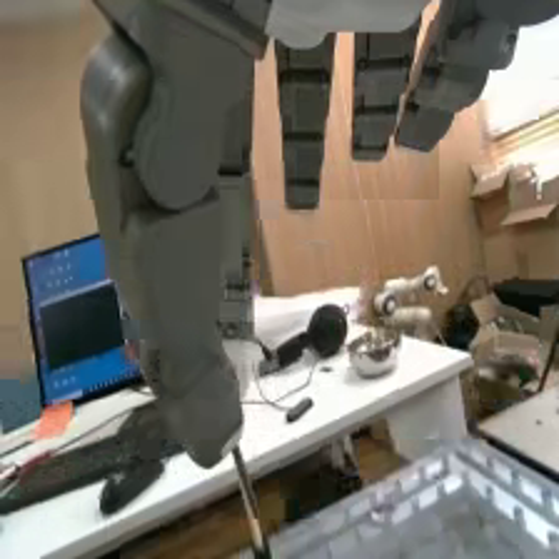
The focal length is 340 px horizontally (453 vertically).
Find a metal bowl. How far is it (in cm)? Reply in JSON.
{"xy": [373, 353], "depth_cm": 70.4}
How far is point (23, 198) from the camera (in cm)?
241.7
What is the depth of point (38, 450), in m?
0.963
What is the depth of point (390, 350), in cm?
70.5
